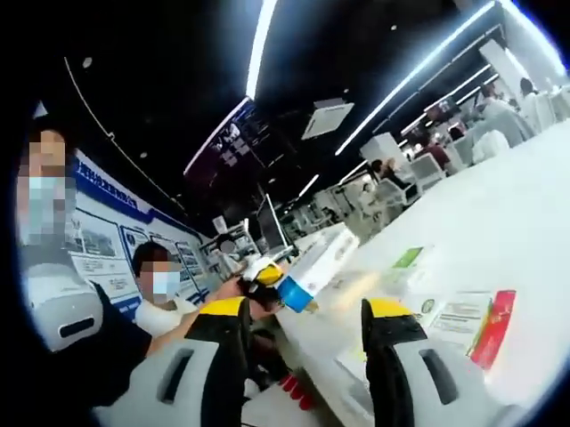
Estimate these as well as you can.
Q1. Find the distance between the point at 383,284 and the point at 208,319.
A) 14 inches
B) 9 inches
A1. A

Q2. is the camera less than 24 inches away from the point at 391,277
A) Yes
B) No
A2. A

Q3. Give the depth of the point at 387,66 relative to the camera.
A) 46 inches
B) 92 inches
C) 182 inches
D) 23 inches
A3. B

Q4. Is the point at 317,107 nearer the camera than the point at 266,223 is?
A) No
B) Yes
A4. A

